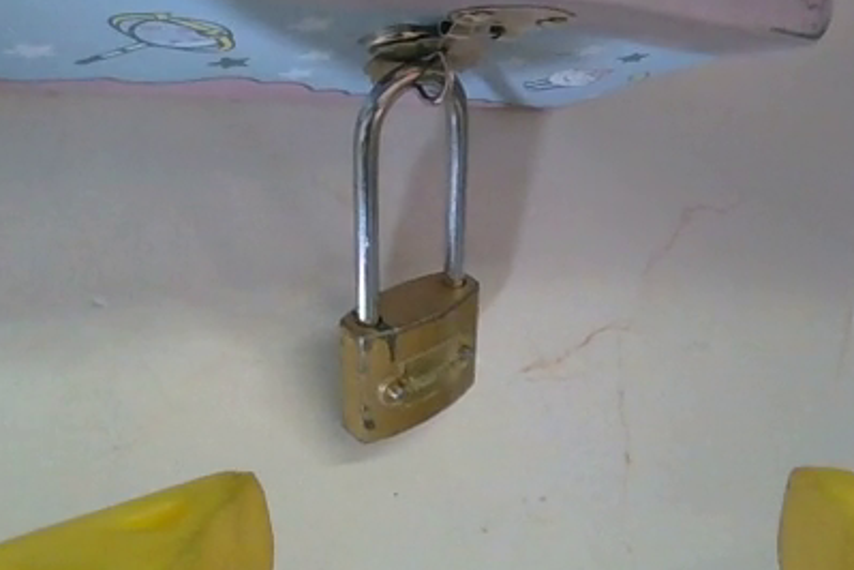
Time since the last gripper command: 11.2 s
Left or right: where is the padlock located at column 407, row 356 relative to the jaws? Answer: Left.
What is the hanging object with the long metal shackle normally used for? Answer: Locking things shut
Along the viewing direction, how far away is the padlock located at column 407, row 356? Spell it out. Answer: One hundred sixty millimetres.
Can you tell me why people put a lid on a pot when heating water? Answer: A lid keeps the heat in, so the water boils faster.
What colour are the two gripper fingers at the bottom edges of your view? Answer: The gripper fingers are yellow.
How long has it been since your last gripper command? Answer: 11.2 s
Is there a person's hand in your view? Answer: No, there isn't.
